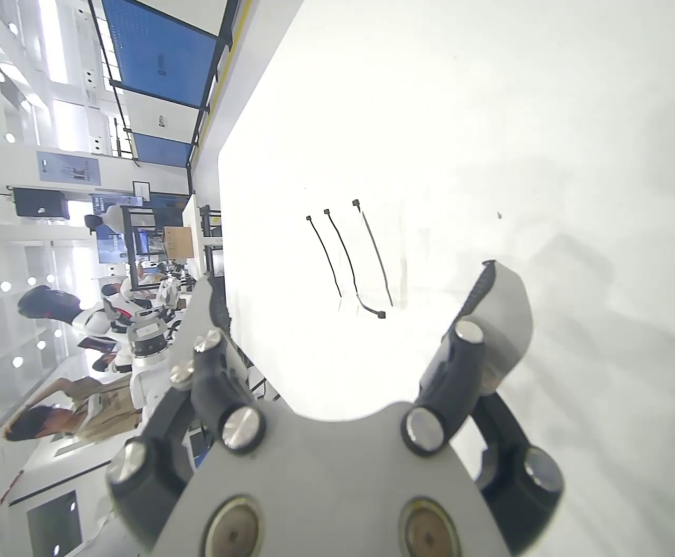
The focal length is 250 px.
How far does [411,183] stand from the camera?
0.19 metres

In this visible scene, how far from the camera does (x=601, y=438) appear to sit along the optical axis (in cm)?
11.9

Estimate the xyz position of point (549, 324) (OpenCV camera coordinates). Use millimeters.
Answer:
(115, 32, 132)

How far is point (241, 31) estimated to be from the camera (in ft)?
6.83

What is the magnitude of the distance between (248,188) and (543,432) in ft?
1.83

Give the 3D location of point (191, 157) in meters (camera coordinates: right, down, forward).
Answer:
(-2.896, -2.097, 4.547)

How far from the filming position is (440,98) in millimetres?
169

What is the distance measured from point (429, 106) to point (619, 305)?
0.16m

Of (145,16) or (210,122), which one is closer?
(145,16)

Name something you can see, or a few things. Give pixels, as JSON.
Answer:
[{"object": "zip ties", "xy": [346, 252]}]

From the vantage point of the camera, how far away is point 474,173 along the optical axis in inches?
6.13

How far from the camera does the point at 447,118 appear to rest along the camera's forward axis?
166mm

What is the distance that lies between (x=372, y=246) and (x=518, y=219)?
0.12 metres

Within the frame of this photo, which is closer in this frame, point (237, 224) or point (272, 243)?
point (272, 243)

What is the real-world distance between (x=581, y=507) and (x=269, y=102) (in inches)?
21.34

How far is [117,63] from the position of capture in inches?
100.67

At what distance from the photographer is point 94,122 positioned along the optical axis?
3733mm

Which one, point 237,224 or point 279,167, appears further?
point 237,224
